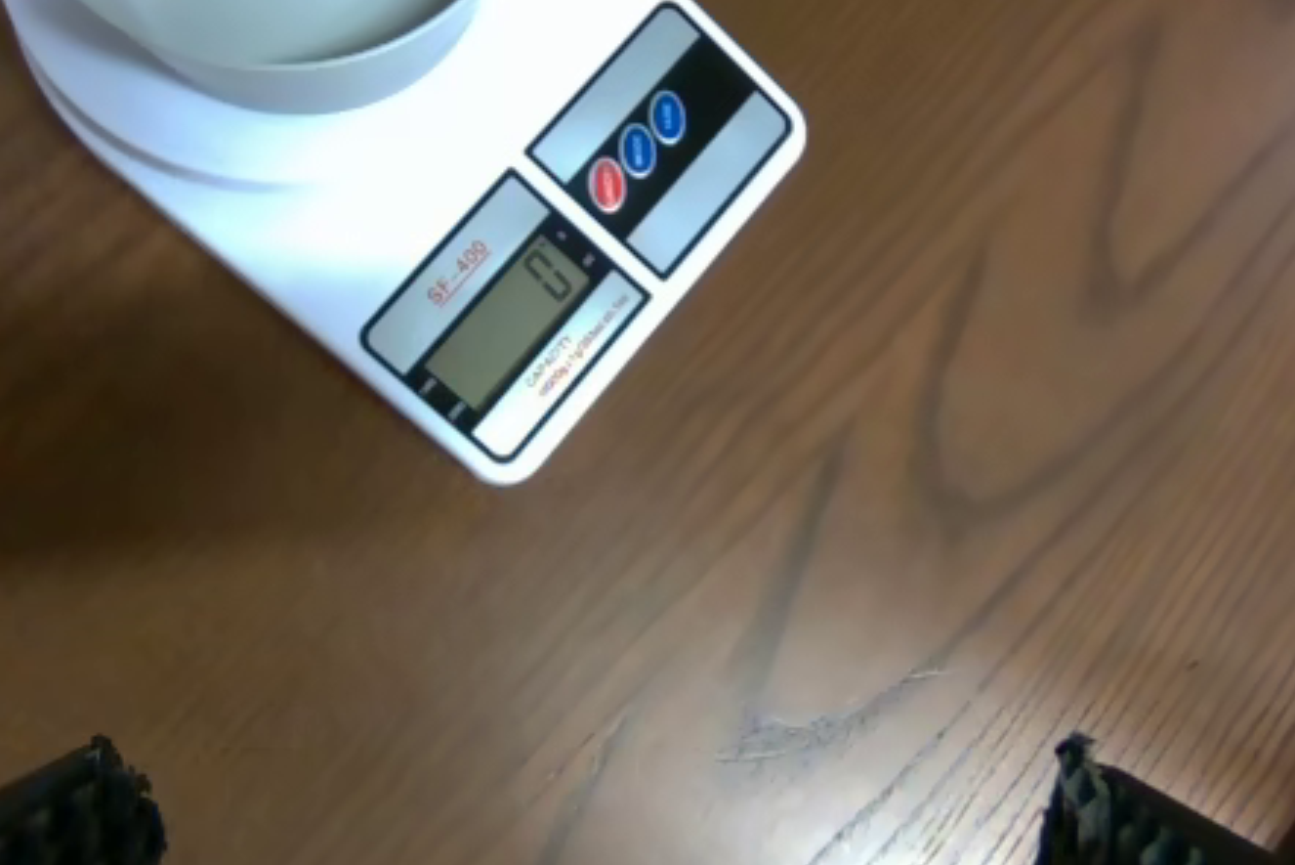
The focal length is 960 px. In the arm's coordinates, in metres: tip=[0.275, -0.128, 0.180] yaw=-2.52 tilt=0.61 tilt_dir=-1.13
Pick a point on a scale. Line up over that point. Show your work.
Scale: at (484, 224)
Spot straight below the gripper: (519, 681)
Error right in the picture: about -0.013 m
Error up in the picture: about 0.129 m
Picture right, in the arm's axes = (cos(yaw), sin(yaw)) = (cos(-2.52), sin(-2.52)) = (-0.813, -0.582)
Picture up, in the arm's axes = (-sin(yaw), cos(yaw)) = (0.582, -0.813)
Move = error right * picture right + error up * picture up = -0.013 * (-0.813, -0.582) + 0.129 * (0.582, -0.813) = (0.086, -0.097) m
Goal = tip + move = (0.275, -0.128) + (0.086, -0.097) = (0.361, -0.225) m
Distance to move = sqrt(0.086^2 + (-0.097)^2) = 0.130 m
Lined up before the move (within 0.02 m)? 0.130 >= 0.02, so no
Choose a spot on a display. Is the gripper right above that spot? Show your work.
Display: at (490, 344)
Spot straight below the gripper: (519, 681)
Error right in the picture: about -0.011 m
Error up in the picture: about 0.095 m
Picture right, in the arm's axes = (cos(yaw), sin(yaw)) = (cos(-2.52), sin(-2.52)) = (-0.813, -0.582)
Picture up, in the arm's axes = (-sin(yaw), cos(yaw)) = (0.582, -0.813)
Move = error right * picture right + error up * picture up = -0.011 * (-0.813, -0.582) + 0.095 * (0.582, -0.813) = (0.064, -0.071) m
Goal = tip + move = (0.275, -0.128) + (0.064, -0.071) = (0.339, -0.199) m
Distance to move = sqrt(0.064^2 + (-0.071)^2) = 0.096 m
Lined up (within 0.02 m)? 0.096 >= 0.02, so no
